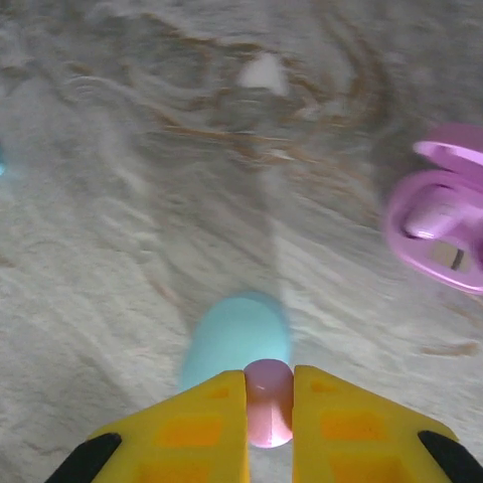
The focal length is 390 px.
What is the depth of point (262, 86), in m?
0.179
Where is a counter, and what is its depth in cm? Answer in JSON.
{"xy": [143, 282], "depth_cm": 19.5}
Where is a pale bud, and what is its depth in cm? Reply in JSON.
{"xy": [432, 216], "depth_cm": 14.7}
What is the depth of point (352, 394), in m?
0.077
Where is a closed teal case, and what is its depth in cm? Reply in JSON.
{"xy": [233, 341], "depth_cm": 16.1}
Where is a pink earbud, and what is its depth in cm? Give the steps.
Pixel: (269, 415)
Edge pixels: (267, 359), (273, 446)
Size in pixels = √((273 - 267)² + (446 - 359)²) = 87 px
True size ≈ 2.0 cm
Depth = focal length × true size / size in pixels = 390 × 2.0 / 87 = 9.0 cm
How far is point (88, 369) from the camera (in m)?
0.203
